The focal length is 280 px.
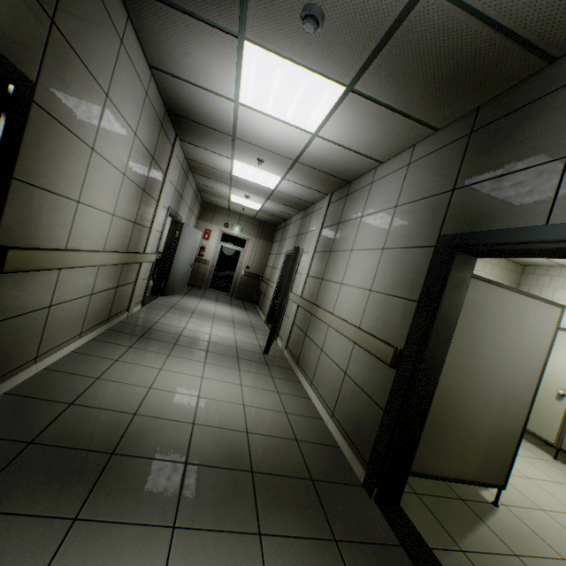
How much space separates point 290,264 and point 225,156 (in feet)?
7.72

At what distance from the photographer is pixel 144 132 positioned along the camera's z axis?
3539 mm

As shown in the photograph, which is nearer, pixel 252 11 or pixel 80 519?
pixel 80 519

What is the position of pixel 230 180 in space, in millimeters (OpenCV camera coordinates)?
(-1269, -2463, 6824)

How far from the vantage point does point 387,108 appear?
2674 millimetres

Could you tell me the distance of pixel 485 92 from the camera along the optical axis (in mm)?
2166

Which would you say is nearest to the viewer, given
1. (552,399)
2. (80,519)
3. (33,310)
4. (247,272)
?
(80,519)

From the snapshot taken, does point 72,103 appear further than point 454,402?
No

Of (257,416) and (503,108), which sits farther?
(257,416)

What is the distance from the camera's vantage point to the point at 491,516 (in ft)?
8.16

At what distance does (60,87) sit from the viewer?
6.34 feet

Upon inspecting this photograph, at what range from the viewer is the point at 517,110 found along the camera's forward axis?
1.97m

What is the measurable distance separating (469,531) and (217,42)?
4528 millimetres

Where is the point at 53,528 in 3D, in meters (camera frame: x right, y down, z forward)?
(-1.13, 1.21, 1.40)

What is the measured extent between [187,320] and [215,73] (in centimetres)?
444

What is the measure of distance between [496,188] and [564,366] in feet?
14.2

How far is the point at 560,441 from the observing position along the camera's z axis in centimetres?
423

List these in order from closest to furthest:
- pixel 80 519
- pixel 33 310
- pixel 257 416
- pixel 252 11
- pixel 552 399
1. pixel 80 519
2. pixel 252 11
3. pixel 33 310
4. pixel 257 416
5. pixel 552 399

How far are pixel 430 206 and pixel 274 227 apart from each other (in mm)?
9237

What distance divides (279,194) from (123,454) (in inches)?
229

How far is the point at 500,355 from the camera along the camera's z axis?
98.4 inches

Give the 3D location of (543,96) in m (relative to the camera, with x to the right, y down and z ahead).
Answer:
(1.67, -1.19, 1.81)

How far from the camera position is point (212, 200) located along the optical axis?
9969 mm
